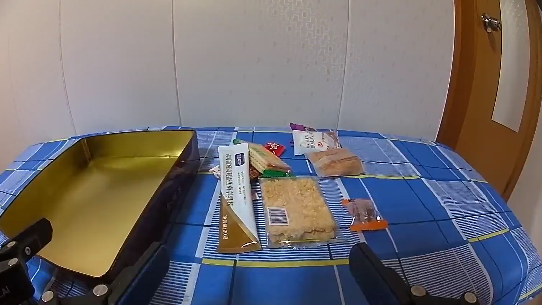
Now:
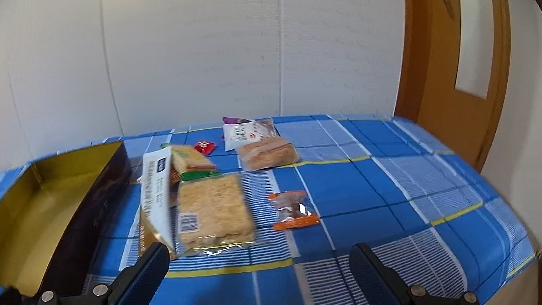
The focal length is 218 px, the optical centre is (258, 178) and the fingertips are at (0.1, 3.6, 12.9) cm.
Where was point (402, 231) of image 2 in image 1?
[447, 244]
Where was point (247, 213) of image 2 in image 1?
[329, 213]
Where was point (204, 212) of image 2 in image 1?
[291, 208]
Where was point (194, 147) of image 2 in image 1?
[265, 147]
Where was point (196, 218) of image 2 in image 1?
[284, 213]
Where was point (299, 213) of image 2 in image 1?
[372, 218]
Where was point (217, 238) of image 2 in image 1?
[303, 233]
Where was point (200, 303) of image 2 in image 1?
[287, 291]
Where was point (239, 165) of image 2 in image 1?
[310, 170]
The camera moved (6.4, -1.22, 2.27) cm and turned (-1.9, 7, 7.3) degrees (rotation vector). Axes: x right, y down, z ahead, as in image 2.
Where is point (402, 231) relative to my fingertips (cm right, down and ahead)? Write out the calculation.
Match in image 1: (447, 244)
Lens distortion: too large to triangulate
Depth ≈ 19.9 cm
Right of the camera ≈ 16.0 cm
Down from the camera ≈ 6.0 cm
From the fingertips = (right, down, depth) − fingertips = (16.0, 6.0, 19.9) − (0.1, 3.6, 12.9) = (15.9, 2.4, 7.0) cm
Between the fingers? no
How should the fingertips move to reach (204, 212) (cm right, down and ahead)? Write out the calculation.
Match in image 1: (291, 208)
Lens distortion: small
Corrected for the turn = (291, 208) rotated by (1.9, -7, -7.3) degrees = (267, 198)
Disparity in x = 267 − 204 = 63 px
Pixels from centre = 267 − 258 = 9 px
Depth = (focal length × move right − pixels from centre × move ahead) / disparity = (218 × 6.4 − 9 × 2.27) / 63 = (1395.2 − 20.43) / 63 = 1374.77 / 63 = 21.8 cm
Right of the camera ≈ -5.5 cm
Down from the camera ≈ 3.6 cm
From the fingertips = (right, down, depth) − fingertips = (-5.5, 3.6, 21.8) − (0.1, 3.6, 12.9) = (-5.6, 0.0, 8.9) cm
Between the fingers? no
